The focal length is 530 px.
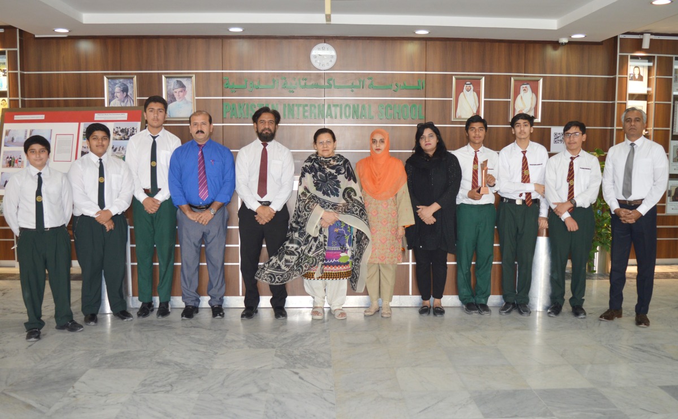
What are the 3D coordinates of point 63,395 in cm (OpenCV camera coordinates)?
(-164, 111, 315)

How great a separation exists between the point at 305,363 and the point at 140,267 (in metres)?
2.08

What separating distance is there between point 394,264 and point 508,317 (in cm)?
114

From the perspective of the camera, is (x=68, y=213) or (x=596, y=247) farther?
(x=596, y=247)

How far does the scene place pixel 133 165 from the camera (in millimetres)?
4762

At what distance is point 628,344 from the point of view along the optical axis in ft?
13.3

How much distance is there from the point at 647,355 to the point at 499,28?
351 centimetres

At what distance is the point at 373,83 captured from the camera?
5914 millimetres

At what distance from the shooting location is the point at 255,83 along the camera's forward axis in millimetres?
5812

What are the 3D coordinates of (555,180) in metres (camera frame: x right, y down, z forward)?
(1.95, -0.27, 4.77)

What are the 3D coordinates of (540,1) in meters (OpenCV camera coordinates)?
(1.90, -1.96, 4.97)

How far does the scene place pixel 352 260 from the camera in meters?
4.78

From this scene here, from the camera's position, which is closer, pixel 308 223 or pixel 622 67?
pixel 308 223

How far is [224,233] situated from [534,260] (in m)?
2.91

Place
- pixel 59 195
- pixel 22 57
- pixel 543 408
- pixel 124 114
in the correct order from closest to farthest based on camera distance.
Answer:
pixel 543 408, pixel 59 195, pixel 124 114, pixel 22 57

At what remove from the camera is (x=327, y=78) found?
5867 mm

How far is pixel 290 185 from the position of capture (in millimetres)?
4758

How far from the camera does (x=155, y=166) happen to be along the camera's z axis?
15.5 feet

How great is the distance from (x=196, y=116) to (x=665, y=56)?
648cm

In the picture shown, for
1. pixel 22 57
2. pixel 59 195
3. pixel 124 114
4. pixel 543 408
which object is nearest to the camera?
pixel 543 408

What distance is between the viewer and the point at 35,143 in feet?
13.7

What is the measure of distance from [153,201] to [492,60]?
13.3ft

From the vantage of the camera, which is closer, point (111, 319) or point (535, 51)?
point (111, 319)
